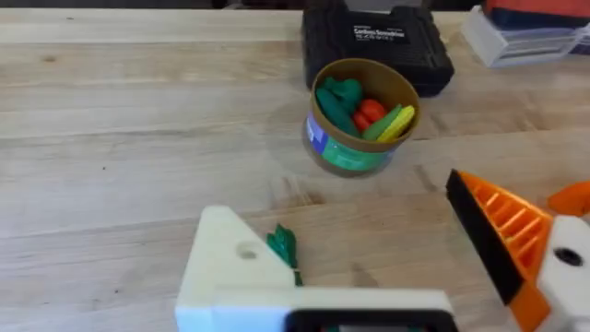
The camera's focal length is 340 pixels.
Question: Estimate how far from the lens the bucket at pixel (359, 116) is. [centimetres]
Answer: about 44.9 cm

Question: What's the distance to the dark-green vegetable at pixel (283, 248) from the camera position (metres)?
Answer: about 0.381 m

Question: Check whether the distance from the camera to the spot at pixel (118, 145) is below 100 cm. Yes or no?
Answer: yes

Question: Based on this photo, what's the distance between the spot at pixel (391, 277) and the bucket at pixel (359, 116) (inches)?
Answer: about 8.2 in

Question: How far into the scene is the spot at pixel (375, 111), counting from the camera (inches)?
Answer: about 17.6 in

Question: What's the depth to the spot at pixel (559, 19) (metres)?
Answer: about 0.606 m

